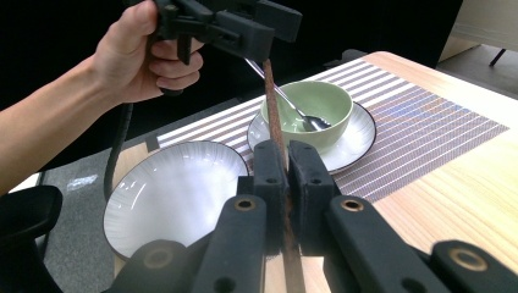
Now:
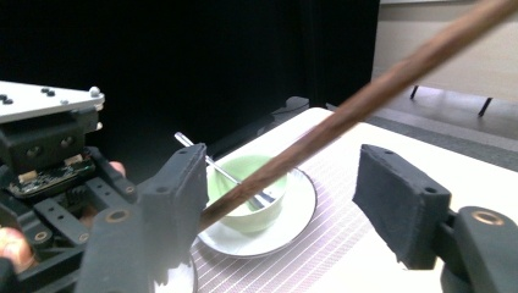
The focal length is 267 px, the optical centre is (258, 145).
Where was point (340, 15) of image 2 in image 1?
out of view
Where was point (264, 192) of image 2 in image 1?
[321, 118]
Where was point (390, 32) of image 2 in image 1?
out of view
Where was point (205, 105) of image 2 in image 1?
hidden
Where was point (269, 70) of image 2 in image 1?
[330, 15]
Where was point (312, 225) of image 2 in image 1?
[366, 159]
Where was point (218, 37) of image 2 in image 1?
out of view
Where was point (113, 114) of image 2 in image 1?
hidden
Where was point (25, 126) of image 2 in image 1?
moved
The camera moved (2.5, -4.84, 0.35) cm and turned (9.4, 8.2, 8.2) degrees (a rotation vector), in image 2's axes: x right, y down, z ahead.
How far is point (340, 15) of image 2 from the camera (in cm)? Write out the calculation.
Match in image 1: out of view, so can't triangulate
Depth by eye: about 130.1 cm
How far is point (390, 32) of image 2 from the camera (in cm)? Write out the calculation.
Match in image 1: out of view, so can't triangulate
Depth by eye: about 149.6 cm
